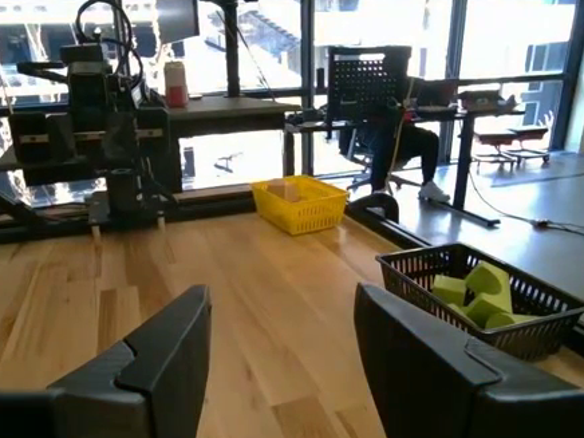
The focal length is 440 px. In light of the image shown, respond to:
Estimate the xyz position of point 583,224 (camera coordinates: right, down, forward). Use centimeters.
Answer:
(197.9, 4.0, 318.2)

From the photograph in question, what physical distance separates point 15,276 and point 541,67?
5277 millimetres

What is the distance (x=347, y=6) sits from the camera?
3.751 m

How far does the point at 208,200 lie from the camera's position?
0.814m

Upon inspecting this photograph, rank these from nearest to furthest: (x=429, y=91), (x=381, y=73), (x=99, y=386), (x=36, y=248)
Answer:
(x=99, y=386) → (x=36, y=248) → (x=381, y=73) → (x=429, y=91)

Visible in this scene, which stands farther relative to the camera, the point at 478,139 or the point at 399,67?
the point at 478,139

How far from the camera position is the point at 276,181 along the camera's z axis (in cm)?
77.5

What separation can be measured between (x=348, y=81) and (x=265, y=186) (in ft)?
5.588

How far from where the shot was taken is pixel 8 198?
0.655 meters

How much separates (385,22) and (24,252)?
154.28 inches

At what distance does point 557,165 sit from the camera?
4.771 meters

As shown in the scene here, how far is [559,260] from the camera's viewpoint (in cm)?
263.6

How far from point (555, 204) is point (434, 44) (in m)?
1.745

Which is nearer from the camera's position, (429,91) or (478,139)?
(429,91)

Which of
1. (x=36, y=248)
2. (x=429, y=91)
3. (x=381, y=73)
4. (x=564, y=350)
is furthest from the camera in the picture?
(x=429, y=91)

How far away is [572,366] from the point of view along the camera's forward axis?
0.386 m

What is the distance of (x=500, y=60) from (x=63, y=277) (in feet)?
15.915

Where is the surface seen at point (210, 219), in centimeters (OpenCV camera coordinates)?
(-14.5, 0.0, 76.2)

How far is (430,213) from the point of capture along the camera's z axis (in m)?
3.457

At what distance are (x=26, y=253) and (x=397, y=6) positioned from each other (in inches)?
157.59

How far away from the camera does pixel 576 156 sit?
16.851 ft

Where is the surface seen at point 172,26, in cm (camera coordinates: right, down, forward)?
(-35.4, -56.5, 125.3)

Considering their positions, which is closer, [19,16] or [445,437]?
[445,437]
